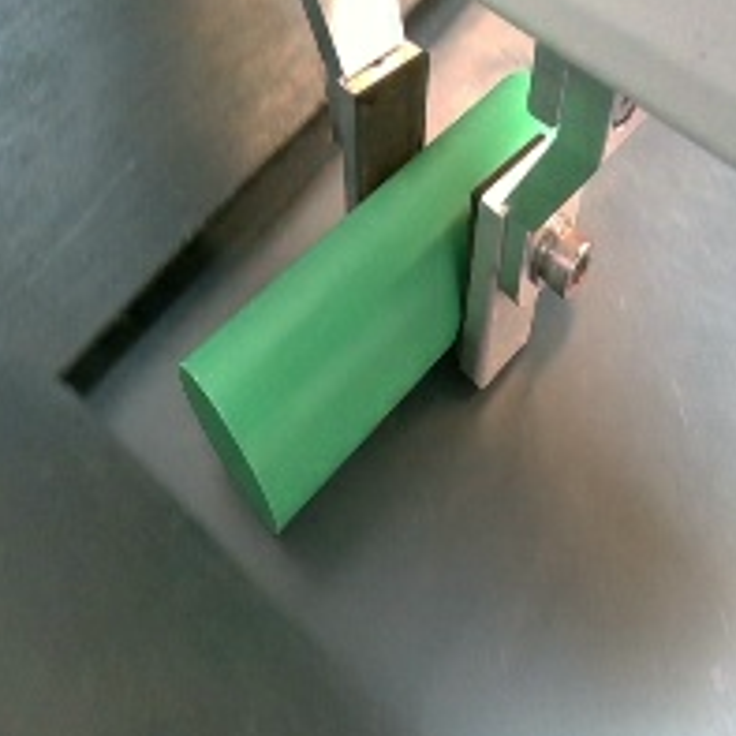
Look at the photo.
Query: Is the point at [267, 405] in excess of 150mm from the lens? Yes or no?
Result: no
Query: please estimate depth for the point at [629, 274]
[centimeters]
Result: approx. 15.5cm
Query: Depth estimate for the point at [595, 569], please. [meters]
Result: approx. 0.117m
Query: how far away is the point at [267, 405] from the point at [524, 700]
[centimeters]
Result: approx. 6.5cm
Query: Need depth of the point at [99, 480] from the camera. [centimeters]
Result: approx. 11.3cm
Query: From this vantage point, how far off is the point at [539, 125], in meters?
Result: approx. 0.149m
